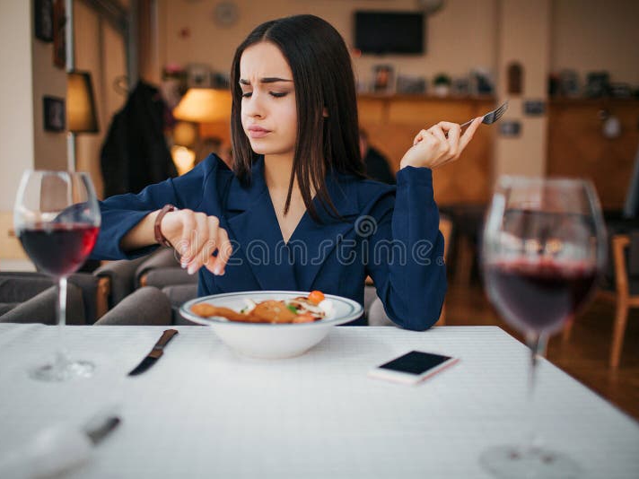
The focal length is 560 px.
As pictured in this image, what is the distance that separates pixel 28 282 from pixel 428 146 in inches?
51.0

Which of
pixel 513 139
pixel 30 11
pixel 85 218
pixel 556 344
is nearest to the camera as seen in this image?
pixel 85 218

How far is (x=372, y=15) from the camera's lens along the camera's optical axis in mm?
7095

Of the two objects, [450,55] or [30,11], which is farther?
[450,55]

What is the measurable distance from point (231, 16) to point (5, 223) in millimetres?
5103

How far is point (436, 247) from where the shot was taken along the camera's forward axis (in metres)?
1.14

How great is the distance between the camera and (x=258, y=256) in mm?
1284

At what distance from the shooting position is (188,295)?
219 centimetres

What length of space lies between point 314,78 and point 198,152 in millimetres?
5232

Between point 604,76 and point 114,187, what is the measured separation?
21.1ft

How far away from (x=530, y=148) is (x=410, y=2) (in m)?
2.46

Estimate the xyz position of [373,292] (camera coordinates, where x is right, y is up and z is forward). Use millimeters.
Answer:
(179, -177, 1857)

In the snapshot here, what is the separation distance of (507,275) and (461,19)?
25.1 ft

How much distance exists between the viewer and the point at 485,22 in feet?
24.3

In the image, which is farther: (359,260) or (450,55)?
(450,55)

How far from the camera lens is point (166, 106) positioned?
4945 mm

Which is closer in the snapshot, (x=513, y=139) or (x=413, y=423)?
(x=413, y=423)

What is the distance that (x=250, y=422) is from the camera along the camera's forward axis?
0.55 m

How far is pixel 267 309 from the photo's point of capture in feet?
2.55

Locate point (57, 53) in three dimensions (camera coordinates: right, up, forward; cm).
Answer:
(-149, 106, 317)

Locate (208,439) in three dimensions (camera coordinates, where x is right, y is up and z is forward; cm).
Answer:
(-10, -18, 51)

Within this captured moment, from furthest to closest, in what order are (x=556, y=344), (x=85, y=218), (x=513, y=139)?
(x=513, y=139), (x=556, y=344), (x=85, y=218)

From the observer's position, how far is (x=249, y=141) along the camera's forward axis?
1.38 m
